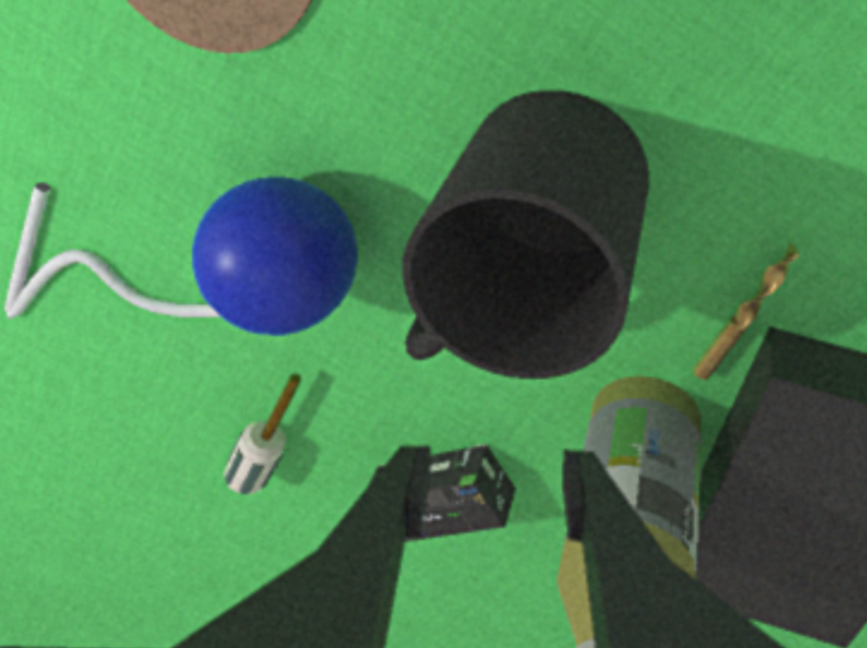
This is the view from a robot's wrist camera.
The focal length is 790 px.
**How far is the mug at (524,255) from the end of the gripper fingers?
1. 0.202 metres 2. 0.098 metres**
1

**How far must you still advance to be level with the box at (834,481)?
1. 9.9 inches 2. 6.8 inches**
2

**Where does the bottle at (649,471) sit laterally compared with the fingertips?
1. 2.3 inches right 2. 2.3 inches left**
1

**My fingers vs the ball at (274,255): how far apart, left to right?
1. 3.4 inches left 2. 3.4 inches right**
1

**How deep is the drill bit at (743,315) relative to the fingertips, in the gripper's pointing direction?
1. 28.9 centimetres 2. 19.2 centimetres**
2

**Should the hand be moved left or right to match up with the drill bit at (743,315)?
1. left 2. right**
2

